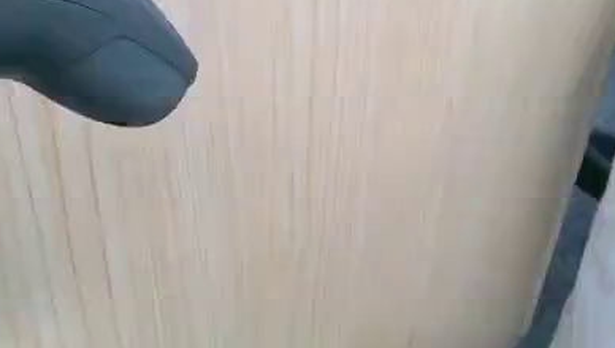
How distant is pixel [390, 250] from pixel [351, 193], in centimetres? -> Looks like 8.7 cm.
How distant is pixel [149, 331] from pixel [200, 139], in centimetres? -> Looks like 9.8 cm.
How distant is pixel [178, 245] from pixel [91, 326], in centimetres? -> Looks like 5.6 cm.
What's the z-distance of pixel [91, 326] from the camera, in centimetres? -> I'd say 29.1 cm.
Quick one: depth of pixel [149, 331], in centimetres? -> The depth is 32.4 cm.
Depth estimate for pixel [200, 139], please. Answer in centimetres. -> It's about 30.6 cm away.
